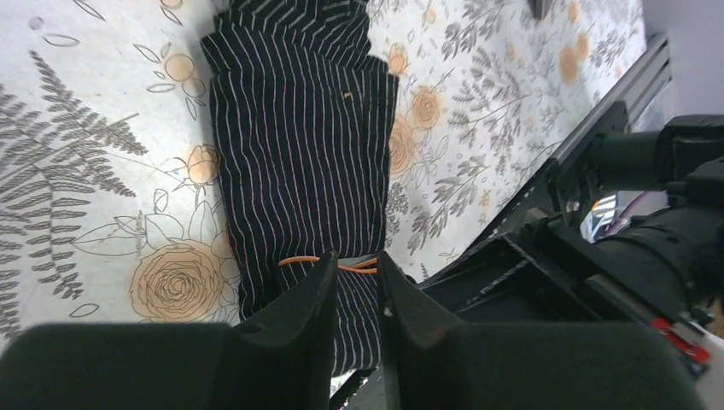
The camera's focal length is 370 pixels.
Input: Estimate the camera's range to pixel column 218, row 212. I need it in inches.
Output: 7.0
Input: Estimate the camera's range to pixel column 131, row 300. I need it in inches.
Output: 6.2
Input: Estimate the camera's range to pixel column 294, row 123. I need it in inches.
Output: 7.5
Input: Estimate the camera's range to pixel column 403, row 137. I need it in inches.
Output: 9.7
